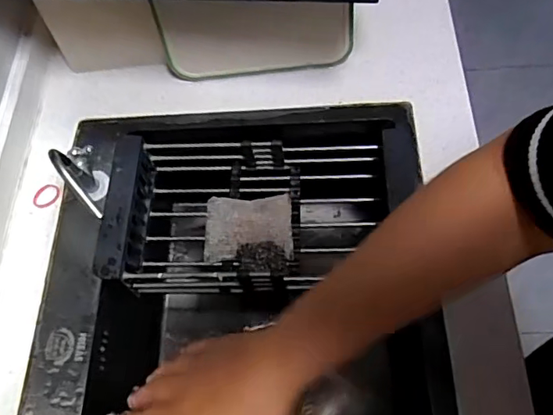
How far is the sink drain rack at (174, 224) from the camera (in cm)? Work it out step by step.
Edge pixels: (105, 204), (385, 211)
Real size ~ 35.7 cm
Size in the image = sqrt((385 - 105)**2 + (211 - 204)**2) = 280 px
Focal length ~ 530 px
Depth = focal length * real size / size in the image = 530 * 35.7 / 280 = 67.6 cm
